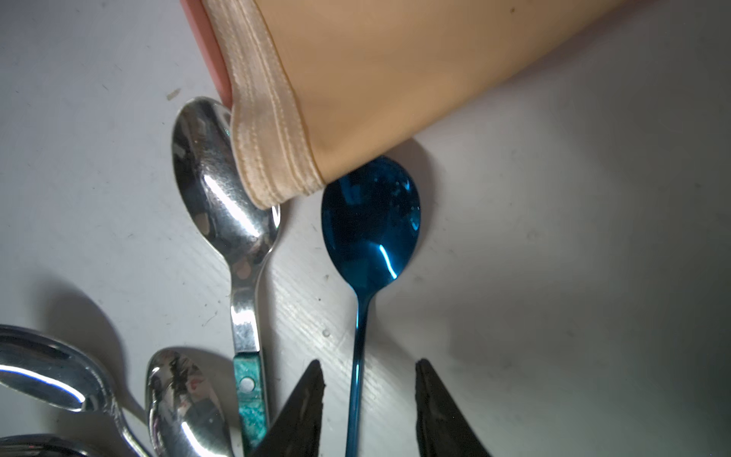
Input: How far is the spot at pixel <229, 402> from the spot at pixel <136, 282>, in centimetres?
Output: 7.1 centimetres.
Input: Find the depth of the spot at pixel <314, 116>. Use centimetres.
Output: 8.6 centimetres.
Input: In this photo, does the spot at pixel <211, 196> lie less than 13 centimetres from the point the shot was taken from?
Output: Yes.
